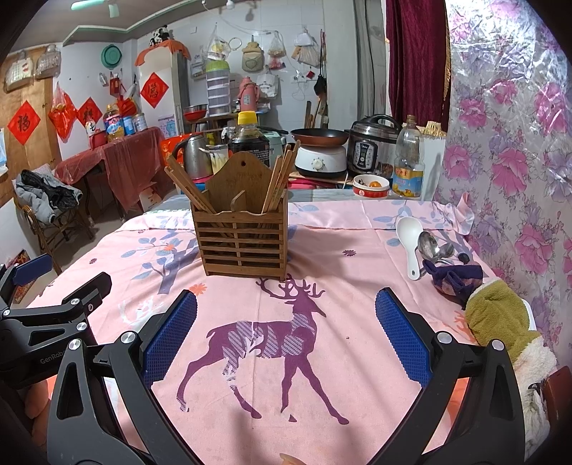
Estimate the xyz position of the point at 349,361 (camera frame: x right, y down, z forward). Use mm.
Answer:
(72, 150, 209)

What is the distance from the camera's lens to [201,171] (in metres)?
1.029

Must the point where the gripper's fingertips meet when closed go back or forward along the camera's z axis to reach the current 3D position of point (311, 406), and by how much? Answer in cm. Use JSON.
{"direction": "forward", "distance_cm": 3.5}

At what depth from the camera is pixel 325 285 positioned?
0.329 meters

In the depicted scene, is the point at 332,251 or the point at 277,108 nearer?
the point at 332,251

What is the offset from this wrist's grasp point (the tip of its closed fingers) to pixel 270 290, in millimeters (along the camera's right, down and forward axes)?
(-26, 59, 201)

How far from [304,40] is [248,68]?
680 millimetres

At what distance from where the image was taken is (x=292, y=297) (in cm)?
31.4

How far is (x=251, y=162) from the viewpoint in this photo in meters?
0.342

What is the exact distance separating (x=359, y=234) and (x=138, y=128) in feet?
6.928

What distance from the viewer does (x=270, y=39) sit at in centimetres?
171.7

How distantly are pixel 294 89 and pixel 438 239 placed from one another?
2238 millimetres

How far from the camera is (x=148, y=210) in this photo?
1.871 metres

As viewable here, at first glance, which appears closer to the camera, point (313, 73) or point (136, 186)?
point (136, 186)

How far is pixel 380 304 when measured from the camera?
9.8 centimetres

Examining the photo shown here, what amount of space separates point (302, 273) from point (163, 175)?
2151mm

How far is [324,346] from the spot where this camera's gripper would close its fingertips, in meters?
0.152

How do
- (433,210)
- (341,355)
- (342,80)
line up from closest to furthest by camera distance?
(341,355), (433,210), (342,80)

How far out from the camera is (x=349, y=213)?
0.559 m

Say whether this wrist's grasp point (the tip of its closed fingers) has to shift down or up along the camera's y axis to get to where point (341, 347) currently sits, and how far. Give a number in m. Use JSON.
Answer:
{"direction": "down", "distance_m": 0.104}

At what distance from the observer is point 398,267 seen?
359mm

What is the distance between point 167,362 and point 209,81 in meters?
2.346

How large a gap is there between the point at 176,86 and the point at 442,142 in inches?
98.52

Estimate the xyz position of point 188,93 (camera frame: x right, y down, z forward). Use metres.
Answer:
(-1.176, -1.627, 2.092)

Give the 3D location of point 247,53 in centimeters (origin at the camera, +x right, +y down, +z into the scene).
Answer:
(-42.4, -188.9, 180.1)

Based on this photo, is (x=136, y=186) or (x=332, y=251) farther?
(x=136, y=186)

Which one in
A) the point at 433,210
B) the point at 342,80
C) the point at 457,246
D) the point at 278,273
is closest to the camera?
the point at 278,273
